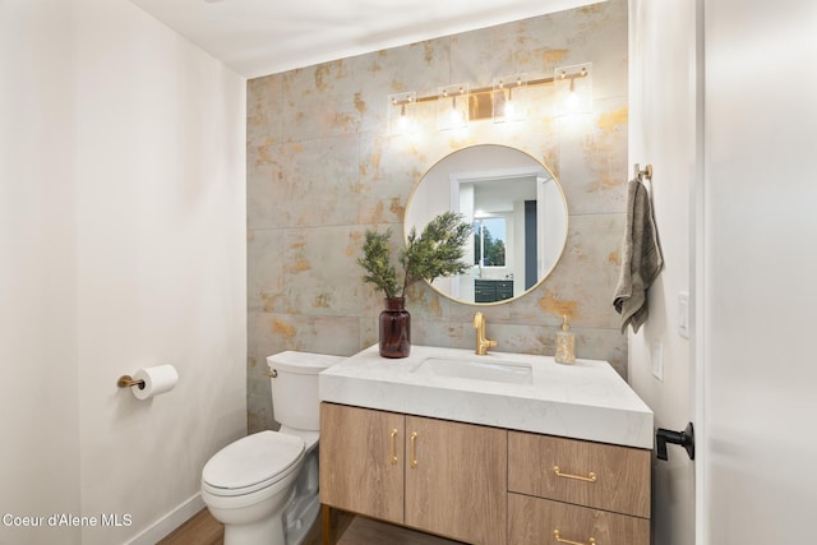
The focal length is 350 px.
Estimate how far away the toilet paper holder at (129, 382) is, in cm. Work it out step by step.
Endpoints: (117, 381), (145, 383)
Real size ≈ 12.8 cm
Size in the image = √((145 - 117)² + (383 - 381)²) = 28 px
Distance from the camera = focal length × real size / size in the image = 350 × 12.8 / 28 = 160.0 cm
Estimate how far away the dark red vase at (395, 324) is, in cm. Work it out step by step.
Endpoints: (395, 296), (394, 358)
Real size ≈ 29.5 cm
Size in the image = √((395 - 394)² + (358 - 296)²) = 62 px
Distance from the camera = focal length × real size / size in the image = 350 × 29.5 / 62 = 166.5 cm
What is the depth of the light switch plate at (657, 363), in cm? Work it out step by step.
Endpoints: (657, 341), (657, 379)
Real size ≈ 12.8 cm
Size in the image = 379 - 341 = 38 px
Distance from the camera = focal length × real size / size in the image = 350 × 12.8 / 38 = 117.9 cm
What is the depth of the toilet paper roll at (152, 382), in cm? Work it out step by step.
Endpoints: (131, 389), (178, 372)
Real size ≈ 22.9 cm
Size in the image = √((178 - 131)² + (389 - 372)²) = 50 px
Distance from the camera = focal length × real size / size in the image = 350 × 22.9 / 50 = 160.3 cm
